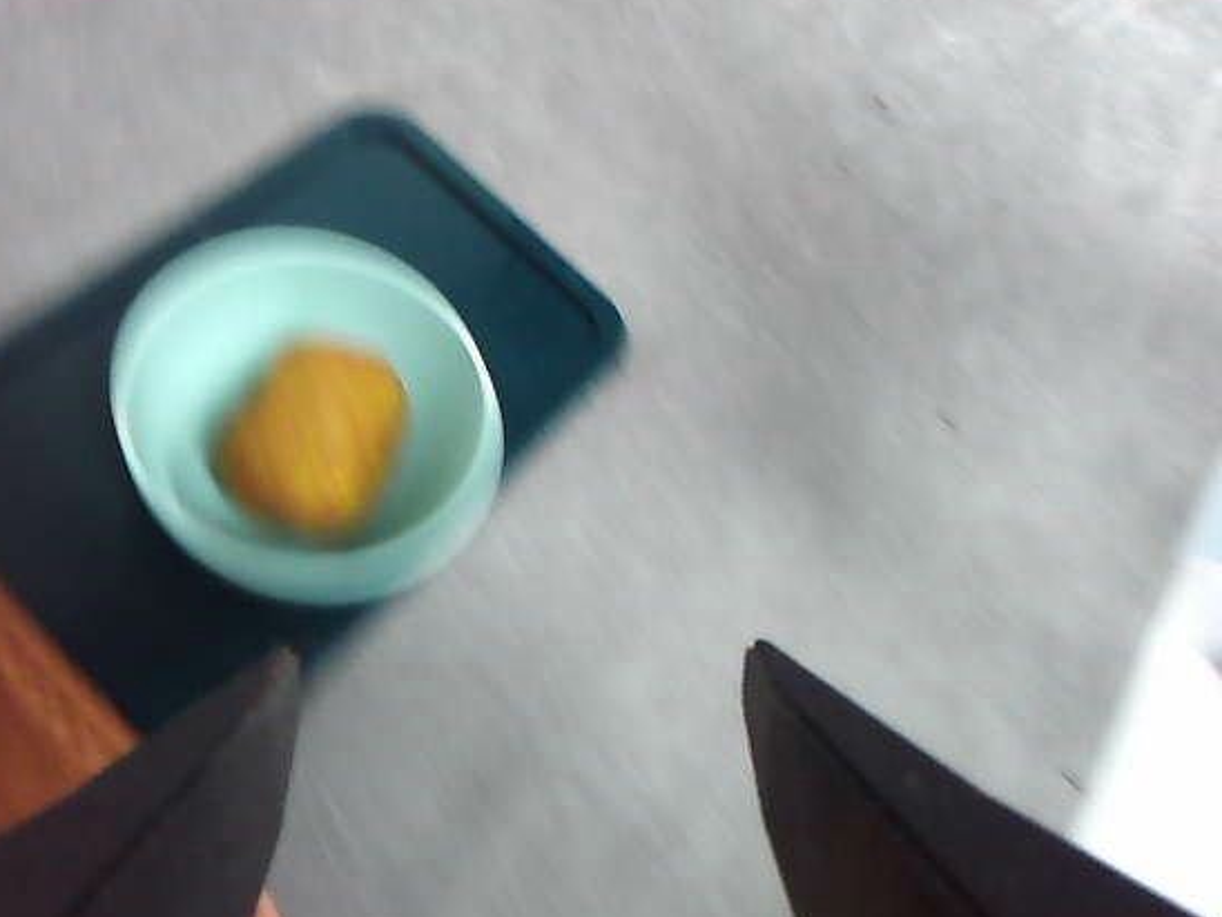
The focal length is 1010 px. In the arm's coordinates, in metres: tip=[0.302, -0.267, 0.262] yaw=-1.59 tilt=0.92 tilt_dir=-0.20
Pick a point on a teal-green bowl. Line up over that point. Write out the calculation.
Teal-green bowl: pixel (253, 291)
Going straight down, the gripper lands at: (356, 905)
Offset right in the image ≈ -0.058 m
Offset up in the image ≈ 0.191 m
Image right, in the arm's axes = (cos(yaw), sin(yaw)) = (cos(-1.59), sin(-1.59)) = (-0.019, -1.000)
Image up, in the arm's axes = (-sin(yaw), cos(yaw)) = (1.000, -0.019)
Move = offset right × image right + offset up × image up = -0.058 × (-0.019, -1.000) + 0.191 × (1.000, -0.019) = (0.192, 0.054) m
Target = tip + move = (0.302, -0.267) + (0.192, 0.054) = (0.494, -0.213) m
Length of the move = √(0.192² + 0.054²) = 0.199 m
Lined up before the move (within 0.02 m)? 0.199 ≥ 0.02, so no
